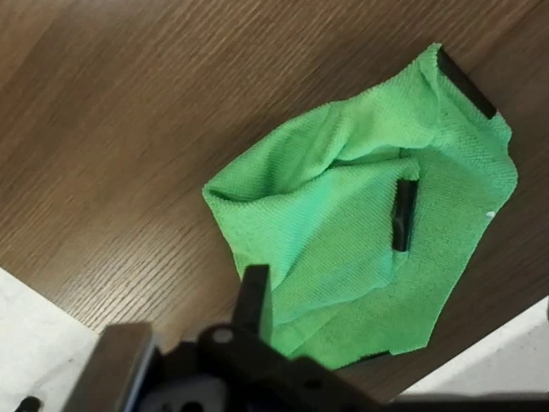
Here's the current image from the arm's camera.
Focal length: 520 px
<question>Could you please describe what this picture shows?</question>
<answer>A crumpled green cloth with black pieces along its edges lies on a brown wood-grain surface, with part of a dark gripper visible at the bottom of the view.</answer>
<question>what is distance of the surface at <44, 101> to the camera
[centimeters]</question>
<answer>32.8 cm</answer>
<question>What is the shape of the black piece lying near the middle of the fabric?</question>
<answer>A narrow, elongated rectangle.</answer>
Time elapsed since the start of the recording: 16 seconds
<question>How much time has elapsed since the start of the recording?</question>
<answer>The elapsed time is 16 seconds.</answer>
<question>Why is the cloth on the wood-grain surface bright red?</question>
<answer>The cloth is not red; it is green.</answer>
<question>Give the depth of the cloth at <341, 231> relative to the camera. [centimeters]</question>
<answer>33.0 cm</answer>
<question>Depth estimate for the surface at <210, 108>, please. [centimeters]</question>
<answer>31.6 cm</answer>
